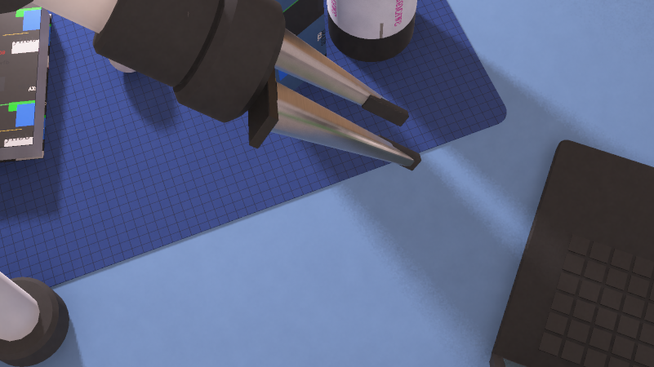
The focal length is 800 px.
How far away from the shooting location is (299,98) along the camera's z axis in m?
0.445

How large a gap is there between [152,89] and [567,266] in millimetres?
432

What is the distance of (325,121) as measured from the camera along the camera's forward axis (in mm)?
447

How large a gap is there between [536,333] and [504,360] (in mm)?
45

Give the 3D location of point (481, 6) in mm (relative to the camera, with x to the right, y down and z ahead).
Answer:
(160, -185, 835)

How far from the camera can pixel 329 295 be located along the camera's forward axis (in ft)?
2.327

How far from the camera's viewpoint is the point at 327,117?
451mm

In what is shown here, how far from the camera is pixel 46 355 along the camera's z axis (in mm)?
682

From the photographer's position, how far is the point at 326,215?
74.1 cm

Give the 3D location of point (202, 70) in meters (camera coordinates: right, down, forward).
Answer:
(-0.066, -0.060, 0.423)

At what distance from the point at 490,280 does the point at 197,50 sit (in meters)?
0.392

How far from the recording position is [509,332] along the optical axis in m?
0.678

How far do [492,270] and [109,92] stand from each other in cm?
41.2

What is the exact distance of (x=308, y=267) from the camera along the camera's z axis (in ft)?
2.365

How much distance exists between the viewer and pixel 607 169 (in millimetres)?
739

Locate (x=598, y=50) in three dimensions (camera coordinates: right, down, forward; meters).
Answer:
(0.274, -0.133, 0.807)

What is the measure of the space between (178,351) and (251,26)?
0.364 m
